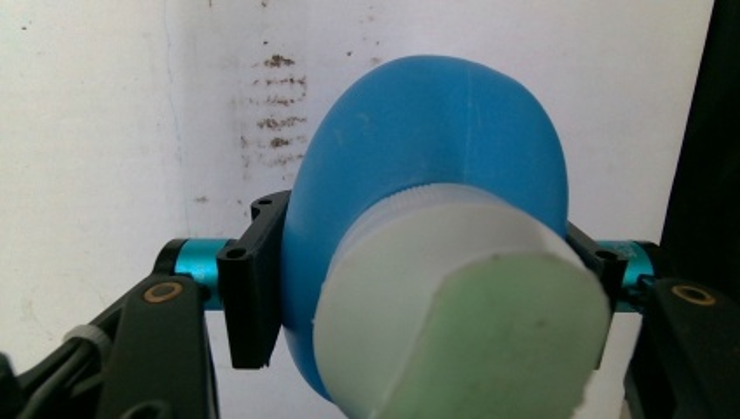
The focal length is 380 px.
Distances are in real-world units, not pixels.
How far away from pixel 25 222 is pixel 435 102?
0.922ft

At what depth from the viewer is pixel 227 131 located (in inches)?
8.73

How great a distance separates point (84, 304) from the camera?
0.820 feet

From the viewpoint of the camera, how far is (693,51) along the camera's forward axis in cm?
21.0

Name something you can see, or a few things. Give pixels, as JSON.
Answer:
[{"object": "white cap", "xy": [463, 306]}]

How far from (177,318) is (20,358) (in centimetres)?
29.9

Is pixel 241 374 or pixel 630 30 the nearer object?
pixel 630 30

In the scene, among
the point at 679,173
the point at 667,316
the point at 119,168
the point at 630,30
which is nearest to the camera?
the point at 667,316

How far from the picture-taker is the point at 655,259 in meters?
0.086

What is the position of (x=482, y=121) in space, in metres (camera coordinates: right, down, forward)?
(0.024, -0.018, 0.080)

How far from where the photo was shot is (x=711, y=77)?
0.255 meters

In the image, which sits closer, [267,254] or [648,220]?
[267,254]

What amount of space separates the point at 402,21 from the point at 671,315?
0.623 feet

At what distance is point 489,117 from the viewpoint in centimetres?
8.1

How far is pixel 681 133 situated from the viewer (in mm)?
220

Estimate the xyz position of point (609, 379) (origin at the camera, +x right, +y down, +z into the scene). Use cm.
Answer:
(16.7, 11.9, 25.9)

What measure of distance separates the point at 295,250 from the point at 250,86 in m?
0.162

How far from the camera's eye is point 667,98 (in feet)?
0.707
